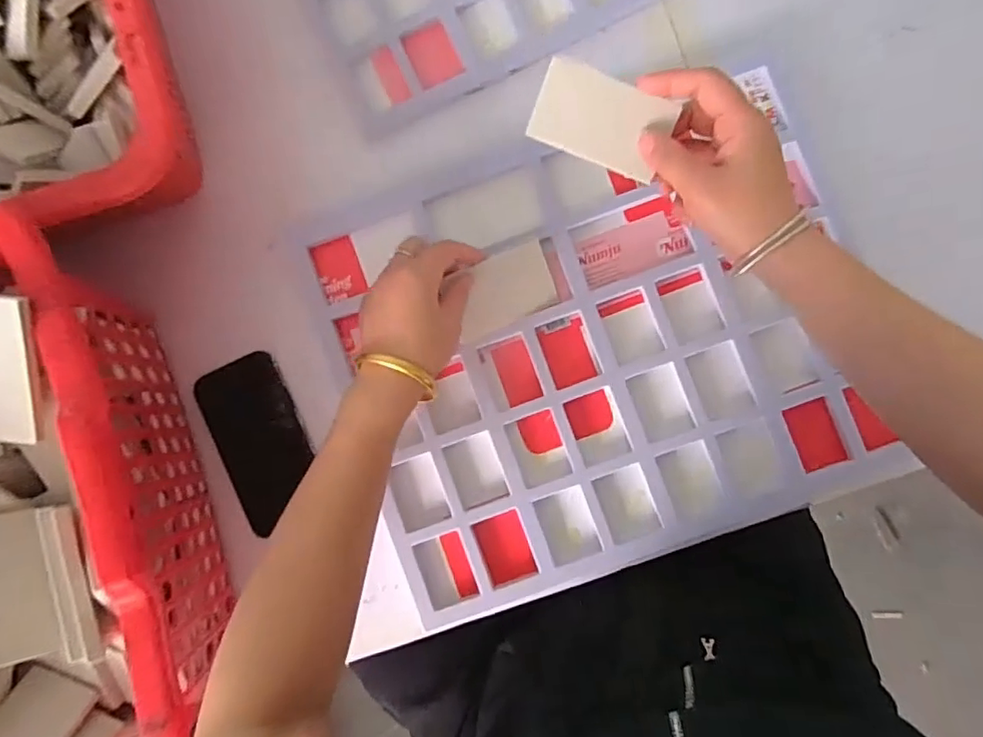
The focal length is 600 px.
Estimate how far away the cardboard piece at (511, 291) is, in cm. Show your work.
Opposite edges: (551, 242), (464, 343)
Real size ≈ 10.7 cm
Size in pixels = √((551 − 464)² + (343 − 242)²) = 133 px
Depth = focal length × real size / size in pixels = 600 × 10.7 / 133 = 48.3 cm
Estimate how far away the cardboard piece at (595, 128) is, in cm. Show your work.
Opposite edges: (541, 83), (671, 133)
Real size ≈ 9.0 cm
Size in pixels = √((671 − 541)² + (133 − 83)²) = 139 px
Depth = focal length × real size / size in pixels = 600 × 9.0 / 139 = 38.8 cm
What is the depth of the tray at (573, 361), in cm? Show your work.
Opposite edges: (360, 620), (896, 439)
Real size ≈ 46.2 cm
Size in pixels = √((896 − 360)² + (620 − 439)²) = 566 px
Depth = focal length × real size / size in pixels = 600 × 46.2 / 566 = 49.0 cm
